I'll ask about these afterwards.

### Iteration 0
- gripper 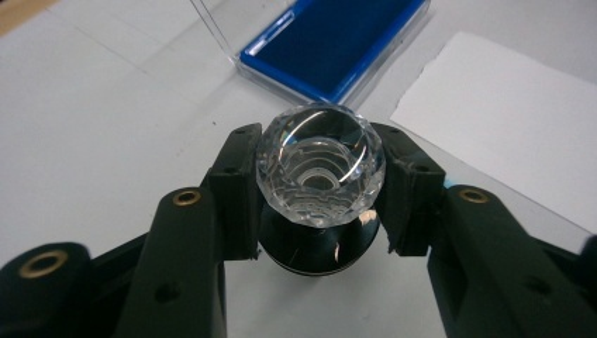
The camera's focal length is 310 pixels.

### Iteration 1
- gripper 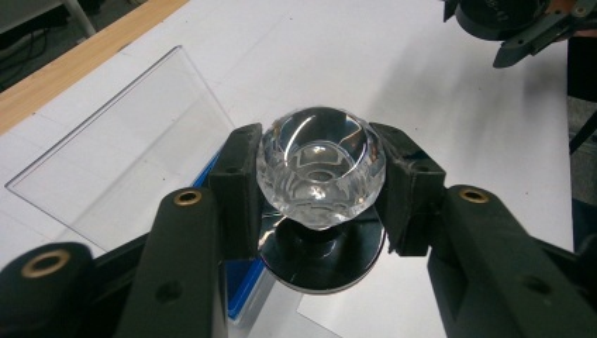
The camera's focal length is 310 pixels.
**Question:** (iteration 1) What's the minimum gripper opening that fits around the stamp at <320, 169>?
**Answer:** about 3.3 cm

